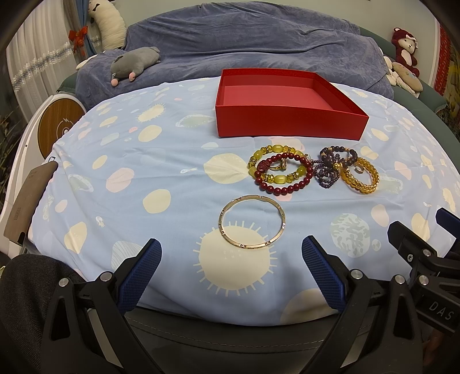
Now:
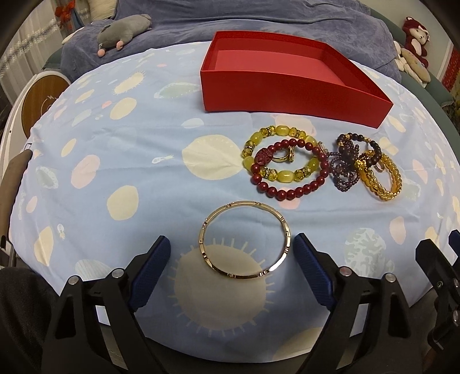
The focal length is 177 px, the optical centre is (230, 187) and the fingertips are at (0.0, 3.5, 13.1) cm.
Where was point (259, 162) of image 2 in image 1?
[260, 169]
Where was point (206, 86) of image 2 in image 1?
[219, 118]
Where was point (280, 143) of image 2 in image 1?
[275, 156]
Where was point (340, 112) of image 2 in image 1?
[326, 130]
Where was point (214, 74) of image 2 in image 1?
[226, 108]
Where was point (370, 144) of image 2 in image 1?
[350, 153]
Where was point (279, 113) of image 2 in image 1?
[275, 136]
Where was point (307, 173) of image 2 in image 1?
[296, 176]
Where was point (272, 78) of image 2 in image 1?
[270, 109]
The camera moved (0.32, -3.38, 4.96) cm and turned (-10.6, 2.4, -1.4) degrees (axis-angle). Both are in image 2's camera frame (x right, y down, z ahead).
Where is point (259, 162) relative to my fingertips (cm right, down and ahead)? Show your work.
In image 1: (260, 169)
Lens distortion: small
With the camera's turn undone = (260, 169) rotated by (10.6, -2.4, 1.4) degrees = (254, 136)
Shift in y = 136 − 162 = -26 px
Pixels from centre = 136 − 187 = -51 px
Depth = (focal length × move down − pixels from centre × move ahead) ÷ shift = (177 × (-3.38) − (-51) × 4.96) ÷ (-26) = (-598.26 − (-252.96)) ÷ (-26) = -345.3 ÷ (-26) = 13.3 cm
Right of the camera = (x − centre x) × depth ÷ focal length = (259 − 230) × 13.3 ÷ 177 = 2.2 cm
Down from the camera = (y − centre y) × depth ÷ focal length = (162 − 187) × 13.3 ÷ 177 = -1.9 cm
Offset = (right, down, depth) − fingertips = (2.2, -1.9, 13.3) − (0.0, 3.5, 13.1) = (2.2, -5.4, 0.2) cm
Is that point where the fingertips would close? no
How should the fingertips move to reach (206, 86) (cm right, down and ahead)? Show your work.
In image 1: (219, 118)
Lens distortion: too large to triangulate
Depth by eye ≈ 15.1 cm
Right of the camera ≈ -2.3 cm
Down from the camera ≈ -9.7 cm
Offset = (right, down, depth) − fingertips = (-2.3, -9.7, 15.1) − (0.0, 3.5, 13.1) = (-2.3, -13.2, 2.0) cm
Is that point where the fingertips would close? no
